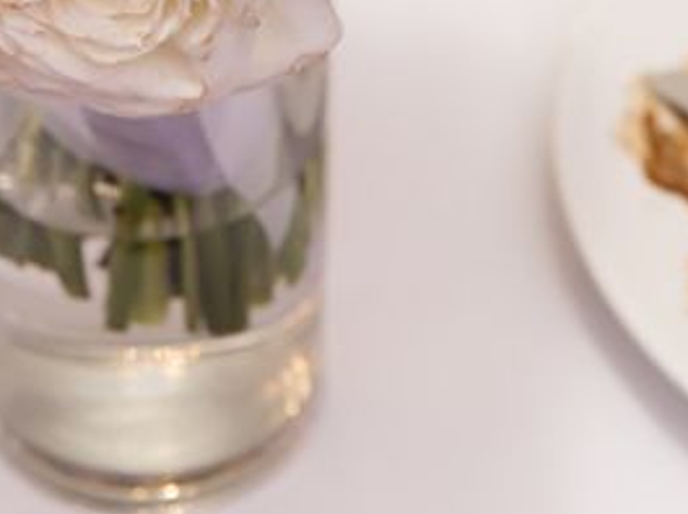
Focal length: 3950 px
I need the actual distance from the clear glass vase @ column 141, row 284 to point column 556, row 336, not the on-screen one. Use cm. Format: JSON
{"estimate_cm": 15.7}
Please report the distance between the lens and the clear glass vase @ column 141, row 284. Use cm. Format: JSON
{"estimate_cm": 109.4}
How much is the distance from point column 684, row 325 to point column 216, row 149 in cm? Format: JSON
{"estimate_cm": 17.2}
